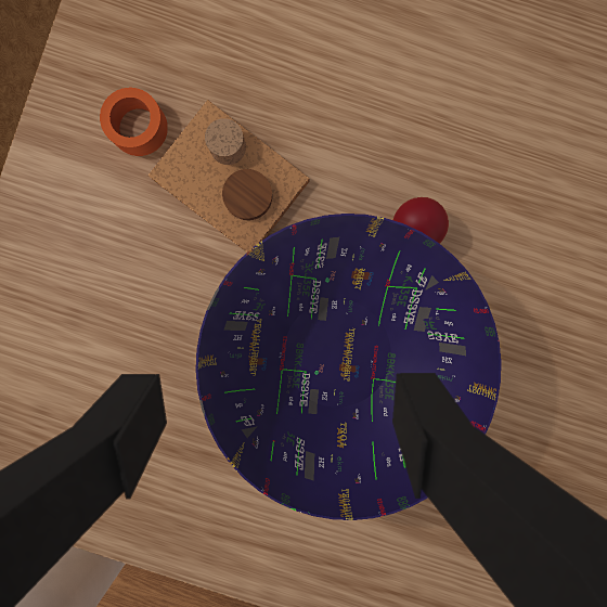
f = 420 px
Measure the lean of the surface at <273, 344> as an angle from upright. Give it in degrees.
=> 51°.
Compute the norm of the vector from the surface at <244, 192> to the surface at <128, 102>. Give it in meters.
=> 0.120 metres.
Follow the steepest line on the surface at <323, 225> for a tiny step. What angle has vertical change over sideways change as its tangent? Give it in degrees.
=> 78°.
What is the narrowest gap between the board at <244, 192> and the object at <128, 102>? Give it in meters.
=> 0.011 metres.
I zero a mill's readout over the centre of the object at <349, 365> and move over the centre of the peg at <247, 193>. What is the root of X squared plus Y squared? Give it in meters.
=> 0.147 metres.
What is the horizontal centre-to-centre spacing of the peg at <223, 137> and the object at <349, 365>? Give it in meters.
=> 0.190 metres.
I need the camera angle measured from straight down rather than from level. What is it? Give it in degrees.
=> 1°.
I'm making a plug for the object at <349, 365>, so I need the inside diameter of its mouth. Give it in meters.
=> 0.193 metres.
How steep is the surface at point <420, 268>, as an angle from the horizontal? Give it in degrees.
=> 61°.
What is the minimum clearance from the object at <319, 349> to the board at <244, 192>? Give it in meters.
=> 0.037 metres.
